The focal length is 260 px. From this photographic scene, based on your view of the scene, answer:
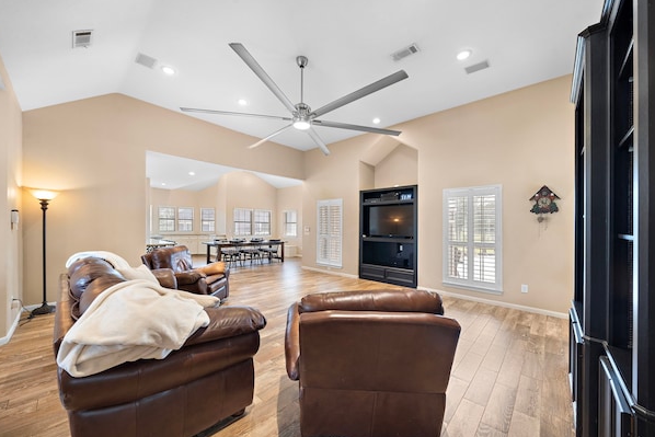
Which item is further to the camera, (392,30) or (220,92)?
(220,92)

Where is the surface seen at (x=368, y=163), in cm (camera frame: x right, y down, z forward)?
(101, -136, 655)

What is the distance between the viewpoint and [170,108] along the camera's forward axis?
16.4 feet

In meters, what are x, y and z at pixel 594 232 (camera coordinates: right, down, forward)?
(1.45, 0.08, 1.47)

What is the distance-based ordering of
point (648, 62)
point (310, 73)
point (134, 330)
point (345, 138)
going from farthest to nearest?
point (345, 138)
point (310, 73)
point (134, 330)
point (648, 62)

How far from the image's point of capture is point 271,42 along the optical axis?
3.14 m

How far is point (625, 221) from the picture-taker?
54.9 inches

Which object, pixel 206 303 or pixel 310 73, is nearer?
pixel 206 303

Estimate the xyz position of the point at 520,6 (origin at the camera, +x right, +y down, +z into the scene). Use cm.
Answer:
(188, -207, 262)

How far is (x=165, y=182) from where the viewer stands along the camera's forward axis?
9.39 meters

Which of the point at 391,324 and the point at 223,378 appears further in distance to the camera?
the point at 223,378

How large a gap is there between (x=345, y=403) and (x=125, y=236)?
189 inches

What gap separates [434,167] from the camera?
5044 millimetres

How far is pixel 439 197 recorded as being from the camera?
4.95m

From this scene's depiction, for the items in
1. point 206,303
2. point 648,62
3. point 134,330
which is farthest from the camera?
point 206,303

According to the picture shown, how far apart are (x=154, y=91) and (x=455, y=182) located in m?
5.45

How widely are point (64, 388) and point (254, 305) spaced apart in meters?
3.08

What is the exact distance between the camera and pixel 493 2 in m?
2.57

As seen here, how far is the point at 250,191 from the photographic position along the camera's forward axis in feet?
35.2

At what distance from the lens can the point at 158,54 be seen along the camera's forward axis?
134 inches

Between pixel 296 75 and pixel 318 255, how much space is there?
15.0 ft

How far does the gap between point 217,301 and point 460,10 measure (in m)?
3.53

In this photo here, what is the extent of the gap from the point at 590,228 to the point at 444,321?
1.02 meters
